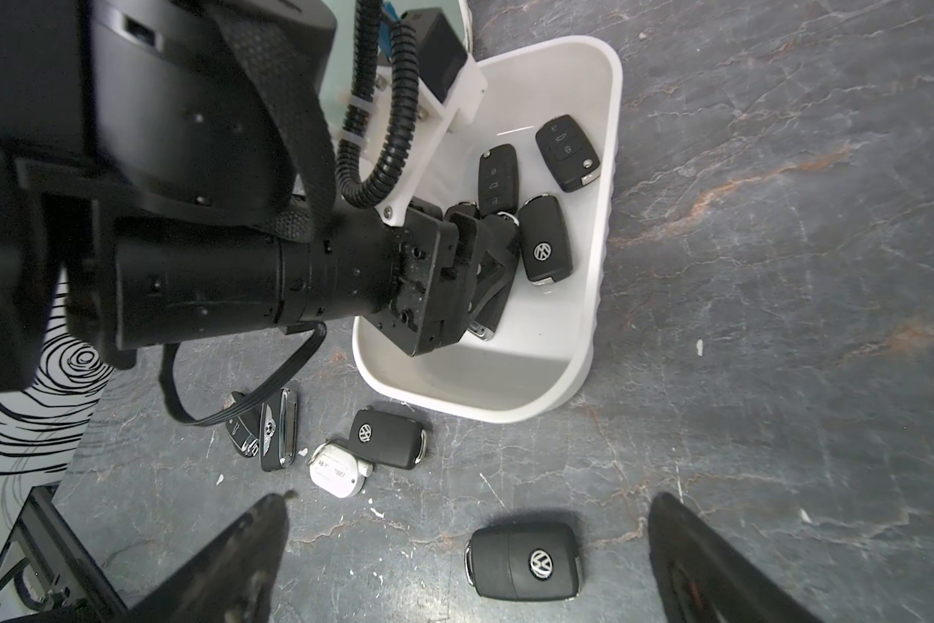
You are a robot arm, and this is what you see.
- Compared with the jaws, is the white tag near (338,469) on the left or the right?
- Easy: left.
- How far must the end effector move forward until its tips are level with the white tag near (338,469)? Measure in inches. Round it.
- Approx. 5 in.
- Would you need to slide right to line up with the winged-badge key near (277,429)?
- No
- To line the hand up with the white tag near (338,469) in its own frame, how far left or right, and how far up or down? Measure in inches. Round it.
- Go 4 in left and 6 in down.
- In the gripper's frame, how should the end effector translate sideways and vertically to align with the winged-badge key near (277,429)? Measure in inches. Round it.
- Go 7 in left and 6 in down.
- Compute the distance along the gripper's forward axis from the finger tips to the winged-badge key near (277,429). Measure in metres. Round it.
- It's 0.18 m.
